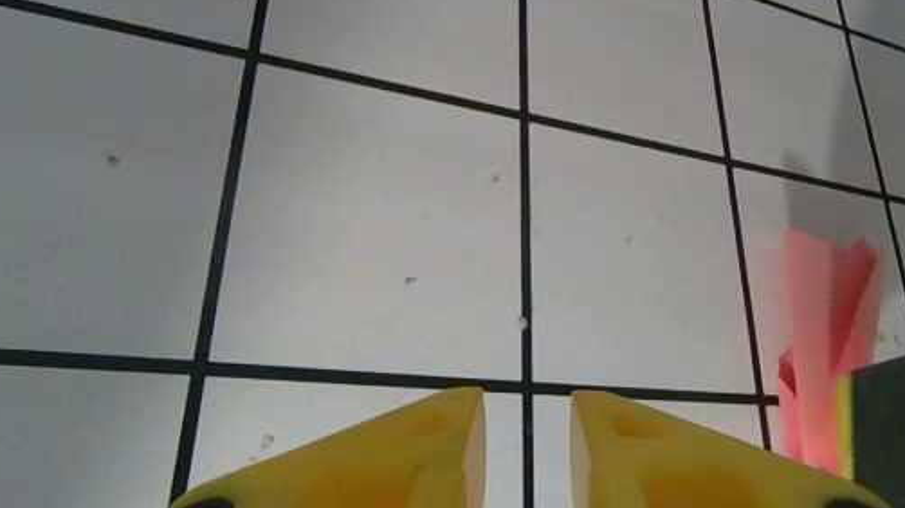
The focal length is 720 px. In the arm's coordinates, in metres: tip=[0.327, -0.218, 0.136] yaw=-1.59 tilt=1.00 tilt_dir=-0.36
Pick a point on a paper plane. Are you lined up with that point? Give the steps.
Paper plane: at (826, 307)
Spot straight below the gripper: (309, 470)
Gap right in the picture ≈ 0.210 m
Gap up in the picture ≈ 0.069 m
Picture right, in the arm's axes = (cos(yaw), sin(yaw)) = (cos(-1.59), sin(-1.59)) = (-0.019, -1.000)
Picture up, in the arm's axes = (-sin(yaw), cos(yaw)) = (1.000, -0.019)
Move = gap right · picture right + gap up · picture up = 0.210 · (-0.019, -1.000) + 0.069 · (1.000, -0.019) = (0.065, -0.211) m
Goal = tip + move = (0.327, -0.218) + (0.065, -0.211) = (0.392, -0.429) m
Distance to move = √(0.065² + (-0.211)²) = 0.221 m
Lined up (within 0.02 m)? 0.221 ≥ 0.02, so no
